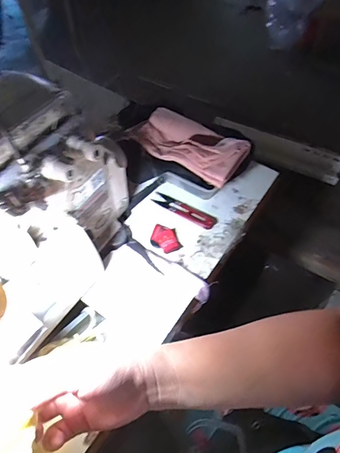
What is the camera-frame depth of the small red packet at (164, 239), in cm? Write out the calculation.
Edge pixels: (150, 242), (180, 242)
Physical size across the view ~ 4.2 cm
Size in the image = 180 - 150 = 30 px
Focal length ~ 350 px
Depth = focal length * physical size / size in the image = 350 * 4.2 / 30 = 49.0 cm
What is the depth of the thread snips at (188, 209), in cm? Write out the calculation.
Edge pixels: (155, 192), (217, 223)
Physical size across the view ~ 10.3 cm
Size in the image = sqrt((217 - 155)**2 + (223 - 192)**2) = 69 px
Depth = focal length * physical size / size in the image = 350 * 10.3 / 69 = 52.2 cm
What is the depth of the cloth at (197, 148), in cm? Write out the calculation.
Edge pixels: (138, 124), (235, 173)
Physical size across the view ~ 16.6 cm
Size in the image = sqrt((235 - 138)**2 + (173 - 124)**2) = 109 px
Depth = focal length * physical size / size in the image = 350 * 16.6 / 109 = 53.3 cm
